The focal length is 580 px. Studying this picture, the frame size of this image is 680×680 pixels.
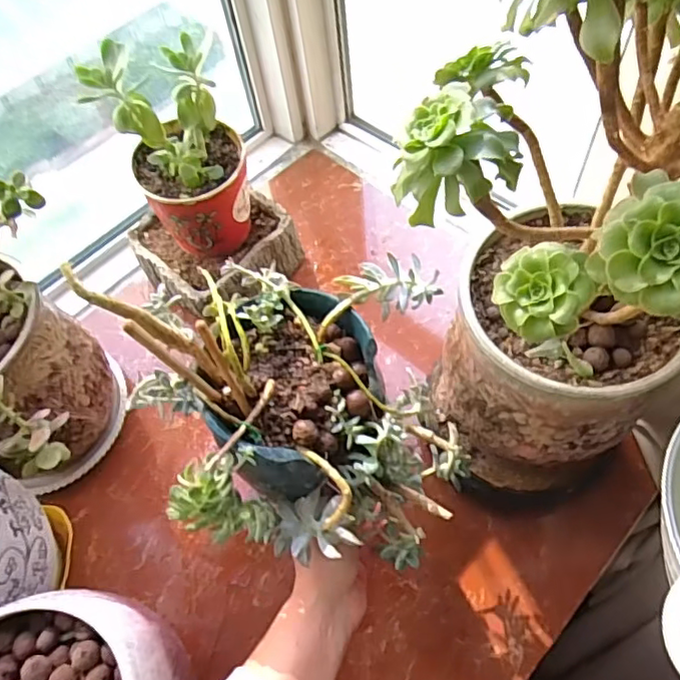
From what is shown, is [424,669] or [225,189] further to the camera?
[225,189]

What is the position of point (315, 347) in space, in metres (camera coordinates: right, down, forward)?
(-0.019, 0.005, 0.451)

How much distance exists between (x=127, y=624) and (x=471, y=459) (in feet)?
1.162

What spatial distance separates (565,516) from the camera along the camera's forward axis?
3.488 feet

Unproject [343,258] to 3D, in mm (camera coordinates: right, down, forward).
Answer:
(4, -114, 806)

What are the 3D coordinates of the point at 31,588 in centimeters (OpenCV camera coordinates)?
(-27.1, 21.9, 51.0)

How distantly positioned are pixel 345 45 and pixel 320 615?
2.341ft

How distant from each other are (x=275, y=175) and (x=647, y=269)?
2.488ft

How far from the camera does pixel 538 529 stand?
41.97 inches

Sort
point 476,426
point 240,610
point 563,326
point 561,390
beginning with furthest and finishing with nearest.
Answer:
point 240,610 → point 476,426 → point 561,390 → point 563,326

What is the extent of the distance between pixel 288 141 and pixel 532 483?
2.073 feet

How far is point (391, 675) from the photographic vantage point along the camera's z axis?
0.556m

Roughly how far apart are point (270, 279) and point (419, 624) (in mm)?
377

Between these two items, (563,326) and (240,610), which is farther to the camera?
(240,610)

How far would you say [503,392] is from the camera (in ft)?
1.522

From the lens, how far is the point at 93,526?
653 millimetres

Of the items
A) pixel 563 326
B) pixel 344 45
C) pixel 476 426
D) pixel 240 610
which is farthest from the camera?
pixel 344 45

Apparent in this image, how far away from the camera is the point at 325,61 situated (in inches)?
32.02

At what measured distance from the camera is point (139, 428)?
69.8 cm

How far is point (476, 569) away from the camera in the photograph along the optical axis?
597 millimetres

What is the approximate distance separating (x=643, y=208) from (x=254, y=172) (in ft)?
2.562

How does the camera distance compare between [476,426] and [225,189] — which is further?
[225,189]

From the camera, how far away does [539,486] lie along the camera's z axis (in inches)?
23.05
